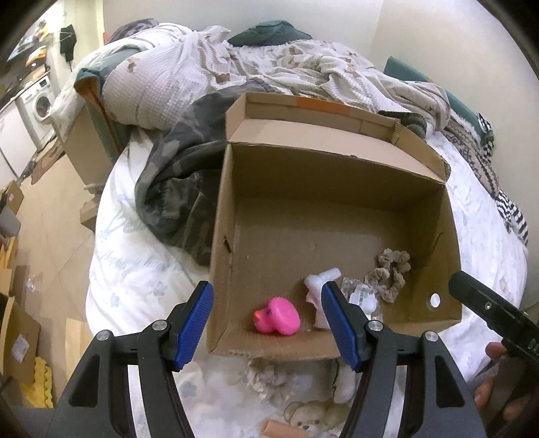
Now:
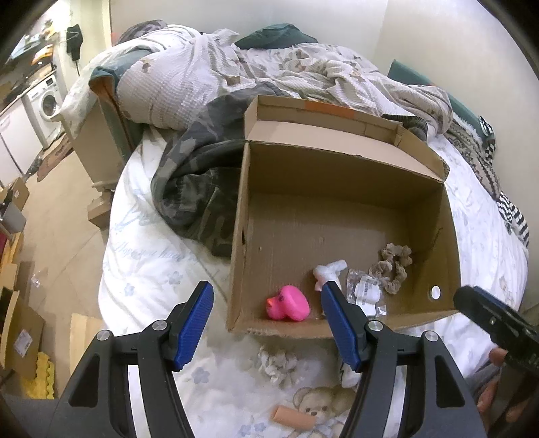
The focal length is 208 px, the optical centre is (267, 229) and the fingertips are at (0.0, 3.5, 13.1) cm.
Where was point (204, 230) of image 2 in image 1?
[189, 238]
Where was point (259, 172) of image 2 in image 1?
[244, 175]
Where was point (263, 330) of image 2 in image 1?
[251, 345]
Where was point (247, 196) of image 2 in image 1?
[230, 201]
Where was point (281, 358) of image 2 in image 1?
[269, 374]
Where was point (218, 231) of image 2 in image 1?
[203, 239]
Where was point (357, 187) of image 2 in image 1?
[352, 190]
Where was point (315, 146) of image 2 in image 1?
[305, 147]
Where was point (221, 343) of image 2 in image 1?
[208, 358]
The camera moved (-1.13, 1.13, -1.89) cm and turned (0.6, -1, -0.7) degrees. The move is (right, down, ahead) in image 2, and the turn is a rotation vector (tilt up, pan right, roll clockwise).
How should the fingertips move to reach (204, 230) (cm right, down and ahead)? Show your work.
Same point in image 1: (189, 238)
Lens distortion: too large to triangulate
Estimated depth ≈ 27.2 cm
Right of the camera ≈ -8.5 cm
Down from the camera ≈ 0.2 cm
From the fingertips = (right, down, depth) - fingertips = (-8.5, 0.2, 27.2) - (0.0, 3.5, 13.1) = (-8.5, -3.3, 14.1) cm
Would the fingertips close on that exact spot? no
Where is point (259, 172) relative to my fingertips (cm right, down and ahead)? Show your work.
Same point in image 1: (244, 175)
Lens distortion: small
With the camera's turn undone = (244, 175) rotated by (-0.6, 1, 0.7) degrees = (248, 177)
Parallax in x = 248 - 259 = -11 px
Pixels from centre = 248 - 267 = -19 px
Depth = (focal length × move right - pixels from centre × move ahead) / parallax = (208 × (-1.13) - (-19) × (-1.89)) / (-11) = (-235.04 - 35.91) / (-11) = -270.95 / (-11) = 24.6 cm
Right of the camera ≈ -1.0 cm
Down from the camera ≈ -6.9 cm
From the fingertips = (right, down, depth) - fingertips = (-1.0, -6.9, 24.6) - (0.0, 3.5, 13.1) = (-1.0, -10.4, 11.5) cm
Would the fingertips close on that exact spot? no
